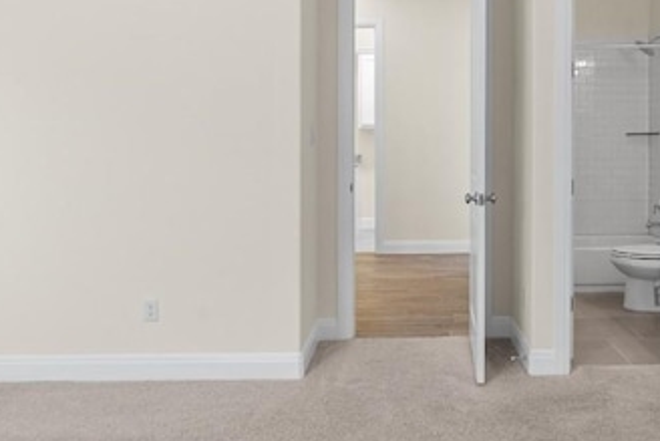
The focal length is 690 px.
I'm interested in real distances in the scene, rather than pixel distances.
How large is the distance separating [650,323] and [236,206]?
103 inches

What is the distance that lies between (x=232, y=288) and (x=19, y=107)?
1.29 metres

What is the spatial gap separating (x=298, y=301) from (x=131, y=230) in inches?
33.2

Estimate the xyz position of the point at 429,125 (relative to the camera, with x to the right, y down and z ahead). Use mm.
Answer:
(987, -936, 6683)

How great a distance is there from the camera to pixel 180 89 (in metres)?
3.30

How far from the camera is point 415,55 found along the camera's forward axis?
664cm

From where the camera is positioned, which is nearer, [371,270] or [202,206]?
[202,206]

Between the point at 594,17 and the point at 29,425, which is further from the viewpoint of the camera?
the point at 594,17

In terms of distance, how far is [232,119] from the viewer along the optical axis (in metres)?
3.29

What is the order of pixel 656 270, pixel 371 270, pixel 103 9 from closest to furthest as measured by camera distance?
pixel 103 9, pixel 656 270, pixel 371 270

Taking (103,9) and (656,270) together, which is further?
(656,270)

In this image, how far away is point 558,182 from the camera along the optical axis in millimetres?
3123

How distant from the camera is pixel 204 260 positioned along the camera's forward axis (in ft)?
11.1

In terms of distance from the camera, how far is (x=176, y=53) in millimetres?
3280

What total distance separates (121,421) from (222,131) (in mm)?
1288

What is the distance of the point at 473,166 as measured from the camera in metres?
3.31

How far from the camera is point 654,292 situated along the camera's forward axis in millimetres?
4347

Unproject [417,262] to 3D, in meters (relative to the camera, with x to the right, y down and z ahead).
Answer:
(0.81, 0.38, 6.33)

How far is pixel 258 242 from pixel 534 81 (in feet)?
4.93

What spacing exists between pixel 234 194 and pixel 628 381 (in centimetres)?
202

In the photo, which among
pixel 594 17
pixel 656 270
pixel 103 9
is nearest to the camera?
pixel 103 9

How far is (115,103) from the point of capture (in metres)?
3.33

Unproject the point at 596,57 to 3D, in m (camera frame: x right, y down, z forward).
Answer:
(2.10, -1.28, 5.13)
